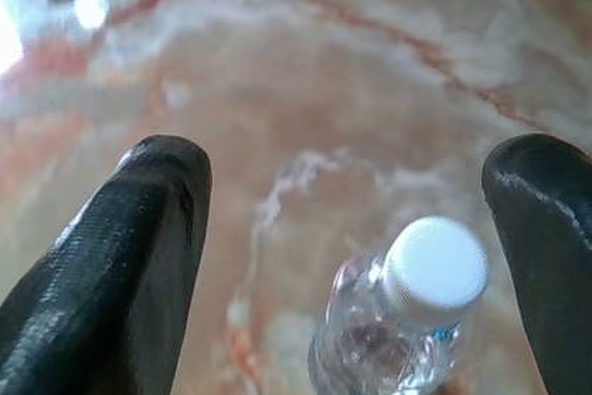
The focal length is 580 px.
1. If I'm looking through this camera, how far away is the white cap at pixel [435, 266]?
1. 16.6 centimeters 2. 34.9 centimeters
1.
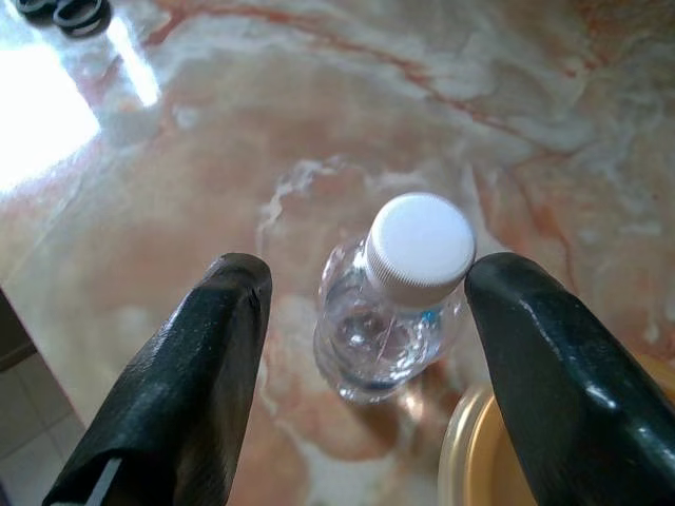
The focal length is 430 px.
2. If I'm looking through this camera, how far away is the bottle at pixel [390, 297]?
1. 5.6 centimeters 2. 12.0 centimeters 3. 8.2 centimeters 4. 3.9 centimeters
2.
